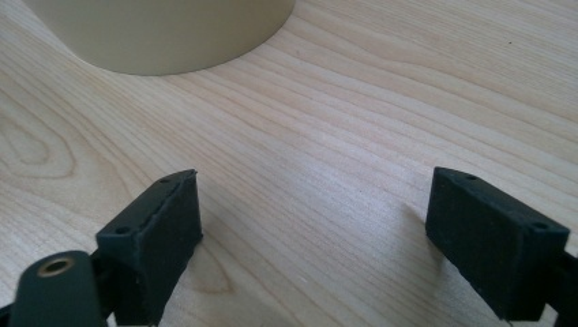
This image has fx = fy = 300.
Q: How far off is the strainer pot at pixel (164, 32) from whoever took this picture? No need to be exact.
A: roughly 12 cm
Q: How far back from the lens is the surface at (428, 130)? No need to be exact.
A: roughly 12 cm
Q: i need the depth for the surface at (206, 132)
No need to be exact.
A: roughly 12 cm
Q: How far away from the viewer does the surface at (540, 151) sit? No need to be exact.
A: roughly 12 cm
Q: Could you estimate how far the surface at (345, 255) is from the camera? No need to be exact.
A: roughly 10 cm
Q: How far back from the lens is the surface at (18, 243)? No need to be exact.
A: roughly 10 cm
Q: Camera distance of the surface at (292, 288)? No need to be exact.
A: roughly 9 cm
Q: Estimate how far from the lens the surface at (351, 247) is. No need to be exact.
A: roughly 10 cm
